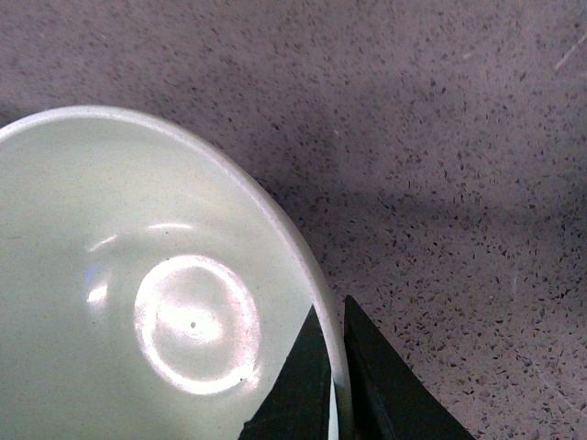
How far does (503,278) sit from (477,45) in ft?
0.371

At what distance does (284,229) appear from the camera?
75 mm

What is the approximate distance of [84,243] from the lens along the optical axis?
13.9 cm

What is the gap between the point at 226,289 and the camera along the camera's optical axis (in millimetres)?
142

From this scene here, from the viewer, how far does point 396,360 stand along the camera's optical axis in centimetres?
7.4

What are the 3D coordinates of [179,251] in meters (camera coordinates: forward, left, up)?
(0.142, 0.045, -0.011)

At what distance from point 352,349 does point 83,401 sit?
12.2cm

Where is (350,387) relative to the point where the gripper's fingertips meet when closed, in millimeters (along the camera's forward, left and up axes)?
(-25, -4, -11)

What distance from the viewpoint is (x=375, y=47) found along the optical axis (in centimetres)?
18.7

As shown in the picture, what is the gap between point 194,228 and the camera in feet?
0.441

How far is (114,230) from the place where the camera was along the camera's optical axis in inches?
5.47

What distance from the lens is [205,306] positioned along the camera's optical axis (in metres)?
0.144

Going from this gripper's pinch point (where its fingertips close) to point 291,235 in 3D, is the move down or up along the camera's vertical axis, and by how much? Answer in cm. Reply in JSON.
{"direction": "up", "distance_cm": 2.0}

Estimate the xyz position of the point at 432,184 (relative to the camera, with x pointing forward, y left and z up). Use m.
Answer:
(0.174, -0.066, 0.019)

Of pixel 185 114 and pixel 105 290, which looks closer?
pixel 105 290

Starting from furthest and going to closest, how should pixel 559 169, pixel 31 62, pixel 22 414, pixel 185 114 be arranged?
pixel 31 62 > pixel 185 114 > pixel 559 169 > pixel 22 414

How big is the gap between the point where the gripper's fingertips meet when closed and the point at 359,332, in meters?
0.020

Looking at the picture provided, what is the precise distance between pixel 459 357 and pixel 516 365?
0.078ft

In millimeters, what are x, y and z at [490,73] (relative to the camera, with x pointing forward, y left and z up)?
(175, -95, 73)

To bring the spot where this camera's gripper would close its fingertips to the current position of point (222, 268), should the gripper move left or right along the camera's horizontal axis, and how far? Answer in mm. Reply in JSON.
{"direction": "left", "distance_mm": 35}

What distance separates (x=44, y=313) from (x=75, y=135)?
8.2 centimetres

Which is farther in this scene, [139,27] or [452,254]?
[139,27]

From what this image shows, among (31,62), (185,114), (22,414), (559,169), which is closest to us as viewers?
(22,414)

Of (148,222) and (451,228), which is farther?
(451,228)

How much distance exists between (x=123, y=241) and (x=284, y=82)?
4.54 inches

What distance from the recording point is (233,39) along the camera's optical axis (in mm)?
202

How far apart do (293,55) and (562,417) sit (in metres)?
0.210
